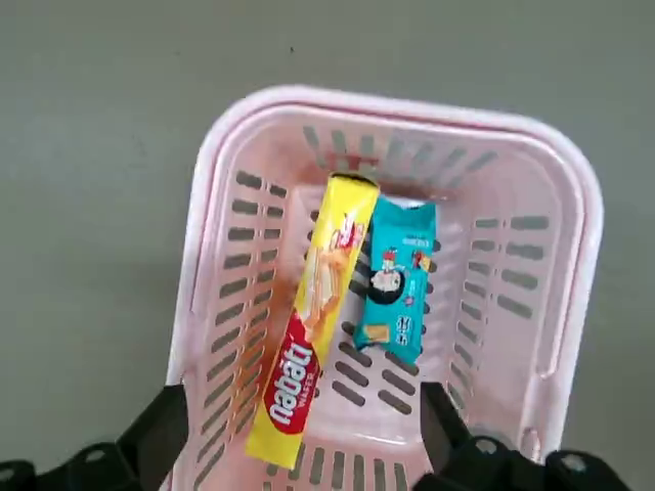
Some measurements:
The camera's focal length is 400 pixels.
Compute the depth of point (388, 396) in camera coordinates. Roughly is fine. approx. 35 cm
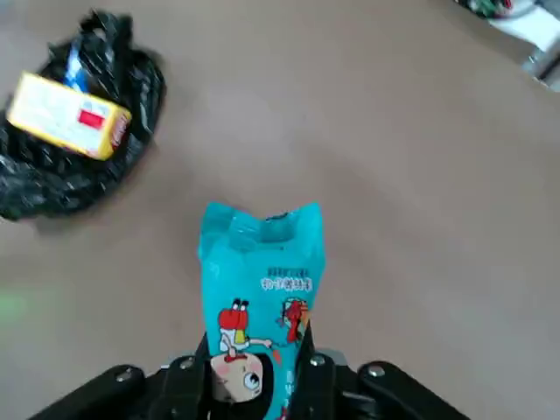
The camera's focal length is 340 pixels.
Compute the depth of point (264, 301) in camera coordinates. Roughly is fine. approx. 12 cm
